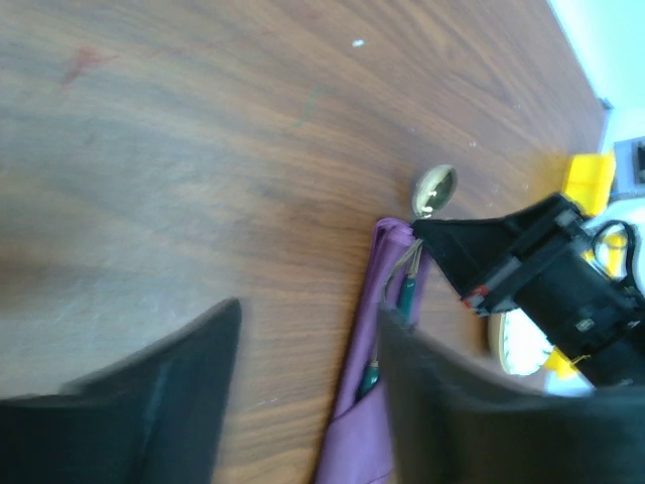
Prompt: Which way must you shift to be aligned with the spoon @ (433,192): left or right?
Response: right

Prompt: Project the fingertip-to-spoon @ (433,192) vector onto the approach axis: how long is it in cm? Digits only.
Response: 18

